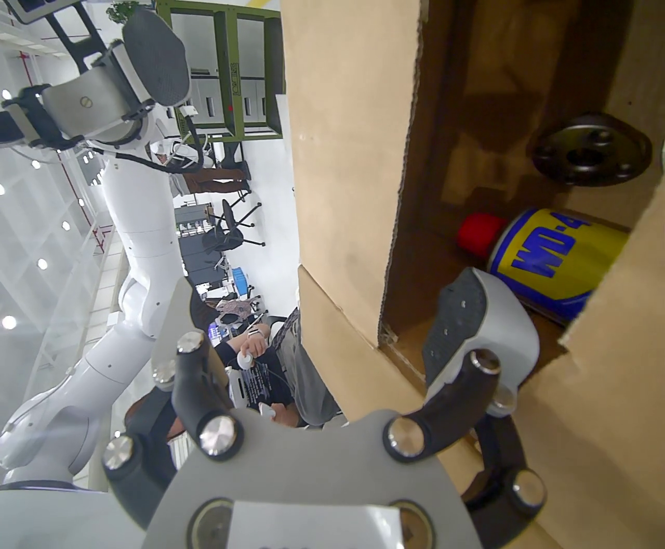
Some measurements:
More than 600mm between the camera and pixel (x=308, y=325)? No.
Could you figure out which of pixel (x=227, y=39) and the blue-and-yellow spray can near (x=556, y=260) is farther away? pixel (x=227, y=39)
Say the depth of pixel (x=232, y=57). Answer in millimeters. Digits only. 1226
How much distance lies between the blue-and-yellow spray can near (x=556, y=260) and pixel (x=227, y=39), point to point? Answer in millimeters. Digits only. 1683
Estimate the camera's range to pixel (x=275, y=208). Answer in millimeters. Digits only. 2555
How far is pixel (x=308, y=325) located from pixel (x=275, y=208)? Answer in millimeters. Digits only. 2449
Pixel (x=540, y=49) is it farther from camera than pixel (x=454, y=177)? No.
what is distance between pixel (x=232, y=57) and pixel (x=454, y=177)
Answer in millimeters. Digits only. 1543
